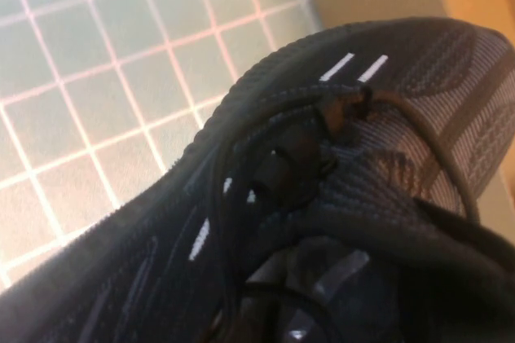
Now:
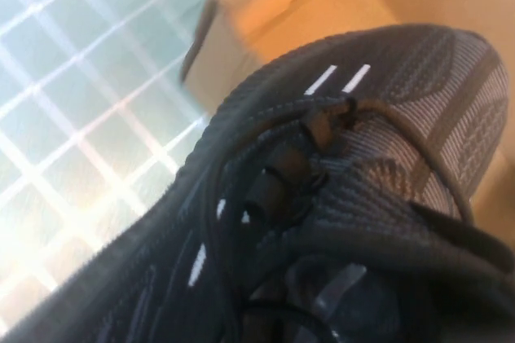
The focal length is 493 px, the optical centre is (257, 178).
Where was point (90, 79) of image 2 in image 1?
out of view
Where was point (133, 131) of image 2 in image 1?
out of view
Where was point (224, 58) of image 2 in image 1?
out of view
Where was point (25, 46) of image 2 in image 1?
out of view
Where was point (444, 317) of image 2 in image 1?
on the gripper
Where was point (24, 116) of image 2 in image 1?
out of view
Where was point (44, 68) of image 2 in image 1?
out of view
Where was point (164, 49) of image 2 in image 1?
out of view
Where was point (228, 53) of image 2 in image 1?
out of view
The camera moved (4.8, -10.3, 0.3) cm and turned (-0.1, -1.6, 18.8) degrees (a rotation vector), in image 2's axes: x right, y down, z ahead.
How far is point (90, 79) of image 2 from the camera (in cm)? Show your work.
Match in image 1: out of view, so can't triangulate
Depth ≈ 38.6 cm
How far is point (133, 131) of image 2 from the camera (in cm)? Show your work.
Match in image 1: out of view, so can't triangulate
Depth ≈ 38.9 cm
